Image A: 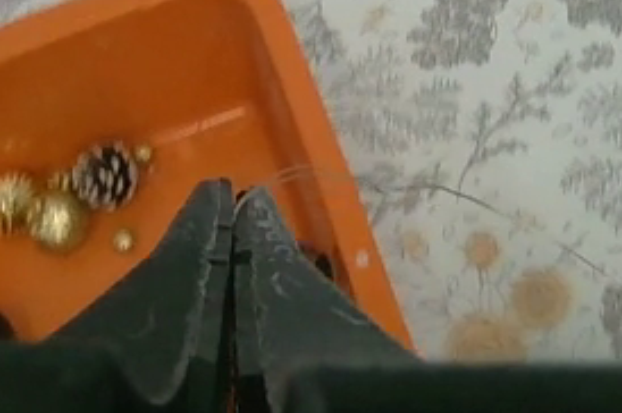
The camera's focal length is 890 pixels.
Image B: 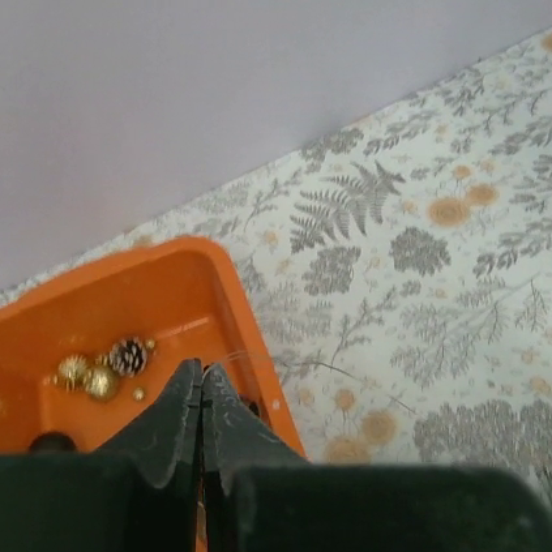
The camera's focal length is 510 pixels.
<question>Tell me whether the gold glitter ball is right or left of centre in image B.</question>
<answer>left</answer>
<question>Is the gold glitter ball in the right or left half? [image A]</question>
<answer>left</answer>
